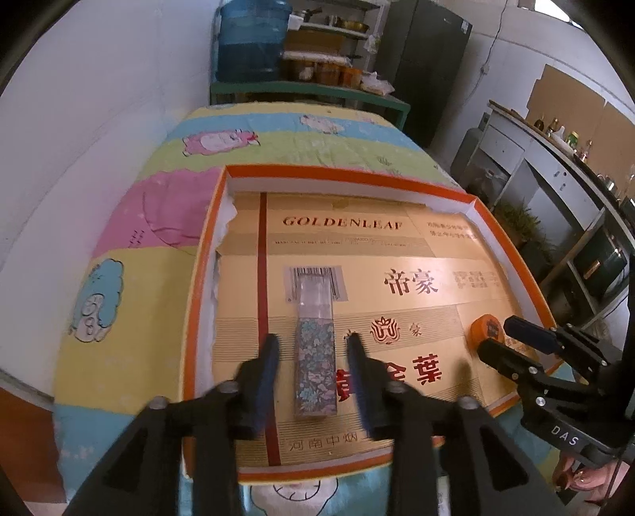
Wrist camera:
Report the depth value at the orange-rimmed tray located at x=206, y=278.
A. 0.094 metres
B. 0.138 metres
B. 0.138 metres
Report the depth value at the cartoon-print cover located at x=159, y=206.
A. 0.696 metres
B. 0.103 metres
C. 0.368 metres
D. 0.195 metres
D. 0.195 metres
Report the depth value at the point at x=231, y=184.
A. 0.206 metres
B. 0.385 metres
A. 0.206 metres
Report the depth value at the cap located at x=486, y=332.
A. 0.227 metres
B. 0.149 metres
B. 0.149 metres
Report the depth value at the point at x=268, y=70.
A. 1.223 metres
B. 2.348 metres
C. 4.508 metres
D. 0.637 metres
D. 0.637 metres
